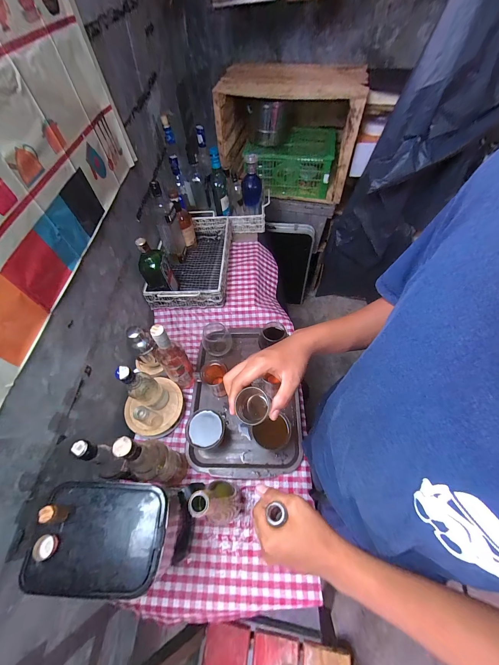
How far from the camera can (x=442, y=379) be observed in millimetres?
207

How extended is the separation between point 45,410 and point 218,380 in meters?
0.391

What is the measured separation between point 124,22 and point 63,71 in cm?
41.1

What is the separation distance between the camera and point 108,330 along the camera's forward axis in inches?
25.21

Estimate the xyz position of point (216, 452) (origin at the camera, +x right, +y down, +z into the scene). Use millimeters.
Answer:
(-87, 315, 662)

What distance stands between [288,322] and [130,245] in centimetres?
54.4

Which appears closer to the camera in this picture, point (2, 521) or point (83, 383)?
point (2, 521)

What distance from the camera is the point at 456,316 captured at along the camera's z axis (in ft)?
0.677

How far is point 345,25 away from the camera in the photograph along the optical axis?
1.099 metres

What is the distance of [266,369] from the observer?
1.126ft

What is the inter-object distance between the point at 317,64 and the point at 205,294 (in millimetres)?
1173

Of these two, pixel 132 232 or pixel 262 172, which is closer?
pixel 132 232

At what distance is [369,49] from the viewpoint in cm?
101.9

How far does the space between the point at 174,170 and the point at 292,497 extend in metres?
1.042

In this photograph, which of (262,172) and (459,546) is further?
(262,172)

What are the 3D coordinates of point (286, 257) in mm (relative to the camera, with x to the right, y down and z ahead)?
(213, -434, 1462)

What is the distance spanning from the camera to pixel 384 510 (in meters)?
0.281

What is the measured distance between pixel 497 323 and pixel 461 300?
3.5 cm

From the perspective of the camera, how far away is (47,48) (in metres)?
0.449

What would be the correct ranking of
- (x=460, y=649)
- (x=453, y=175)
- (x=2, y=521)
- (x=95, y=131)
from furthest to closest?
1. (x=453, y=175)
2. (x=95, y=131)
3. (x=2, y=521)
4. (x=460, y=649)

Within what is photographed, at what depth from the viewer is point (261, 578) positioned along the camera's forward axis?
1.746ft

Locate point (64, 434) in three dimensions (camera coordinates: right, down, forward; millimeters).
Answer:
(-360, 198, 492)

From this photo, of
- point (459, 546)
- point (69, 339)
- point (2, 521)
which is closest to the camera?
point (459, 546)
